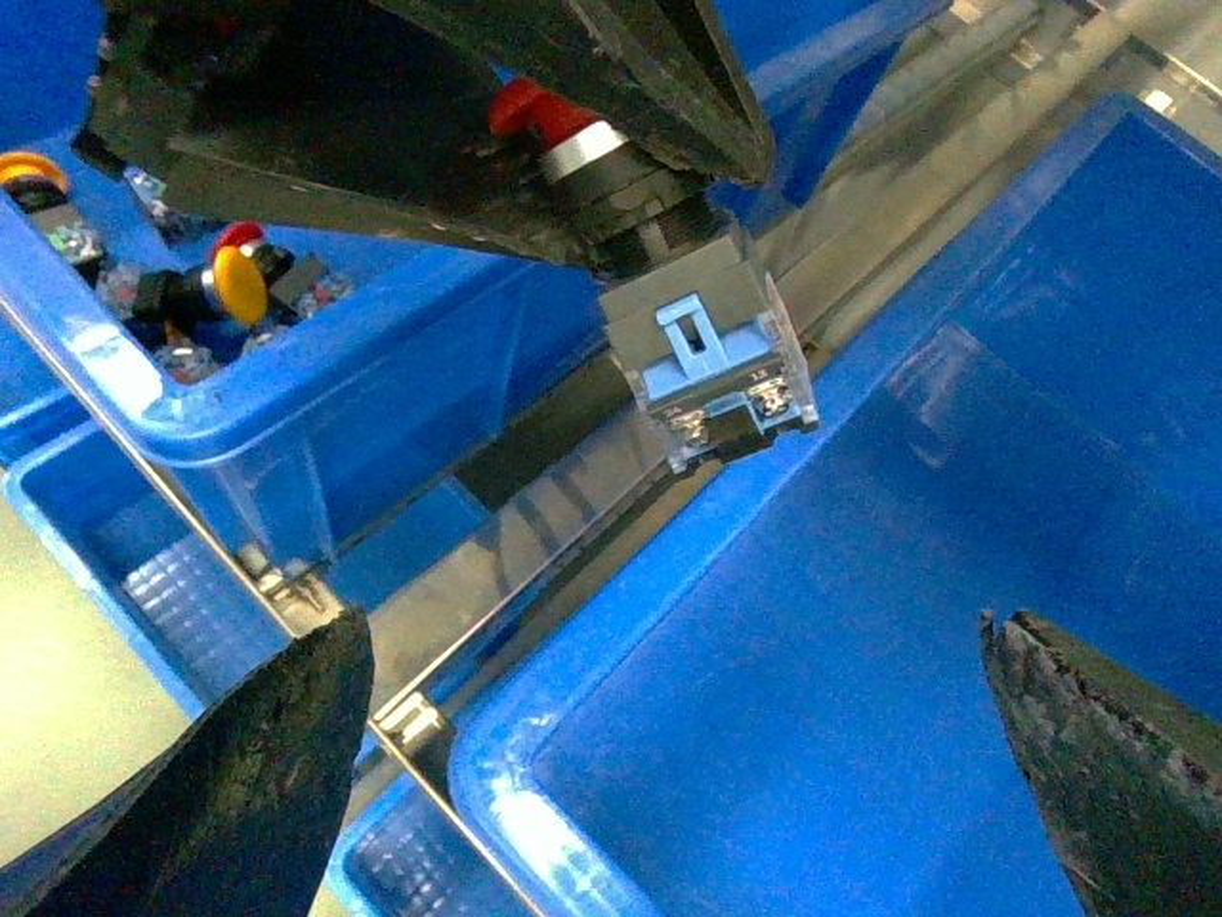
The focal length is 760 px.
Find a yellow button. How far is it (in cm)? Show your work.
Position in the image: (239, 285)
Opposite edges: (220, 249), (257, 322)
Size in pixels = √((257 − 220)² + (322 − 249)²) = 82 px
True size ≈ 3.9 cm
Depth = focal length × true size / size in pixels = 760 × 3.9 / 82 = 36.1 cm
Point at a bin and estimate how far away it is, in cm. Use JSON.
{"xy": [757, 730], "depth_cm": 36.5}
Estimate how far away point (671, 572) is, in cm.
21.5
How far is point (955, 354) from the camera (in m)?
0.54
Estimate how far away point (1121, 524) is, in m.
0.50
